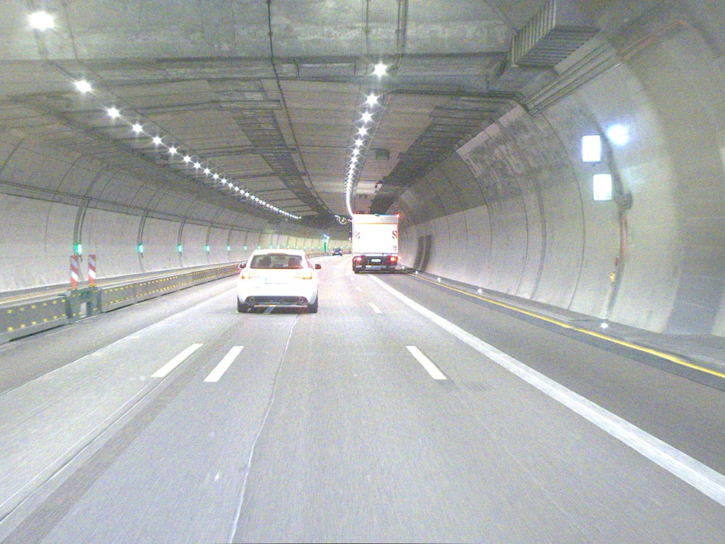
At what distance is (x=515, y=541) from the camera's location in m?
8.13

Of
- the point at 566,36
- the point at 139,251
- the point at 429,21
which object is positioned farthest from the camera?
the point at 139,251

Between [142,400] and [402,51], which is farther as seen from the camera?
[402,51]

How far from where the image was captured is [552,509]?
9154 millimetres

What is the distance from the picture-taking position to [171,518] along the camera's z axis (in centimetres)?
862

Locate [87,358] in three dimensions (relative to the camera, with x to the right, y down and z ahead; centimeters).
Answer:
(-368, 115, 2074)

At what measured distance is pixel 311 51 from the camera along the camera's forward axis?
101ft

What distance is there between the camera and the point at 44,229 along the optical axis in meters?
52.0

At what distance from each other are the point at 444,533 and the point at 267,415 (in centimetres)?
592

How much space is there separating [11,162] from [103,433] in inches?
1286

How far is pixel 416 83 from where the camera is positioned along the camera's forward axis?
35.2m

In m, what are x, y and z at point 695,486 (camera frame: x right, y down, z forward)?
(2.15, 1.38, 10.09)

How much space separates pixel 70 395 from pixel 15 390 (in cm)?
59

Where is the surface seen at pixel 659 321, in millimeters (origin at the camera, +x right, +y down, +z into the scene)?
(5179, 862, 27151)

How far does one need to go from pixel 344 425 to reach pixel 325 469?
98.5 inches

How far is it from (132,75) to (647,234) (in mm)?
11830

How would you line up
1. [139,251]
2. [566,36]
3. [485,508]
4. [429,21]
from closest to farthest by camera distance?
1. [485,508]
2. [566,36]
3. [429,21]
4. [139,251]

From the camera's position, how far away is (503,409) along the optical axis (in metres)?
14.7

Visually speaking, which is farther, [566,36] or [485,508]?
[566,36]

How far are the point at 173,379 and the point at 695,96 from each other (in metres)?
11.1

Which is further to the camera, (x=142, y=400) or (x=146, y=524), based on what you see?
(x=142, y=400)

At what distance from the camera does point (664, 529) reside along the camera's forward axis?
8519 millimetres

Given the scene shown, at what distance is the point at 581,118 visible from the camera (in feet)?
109
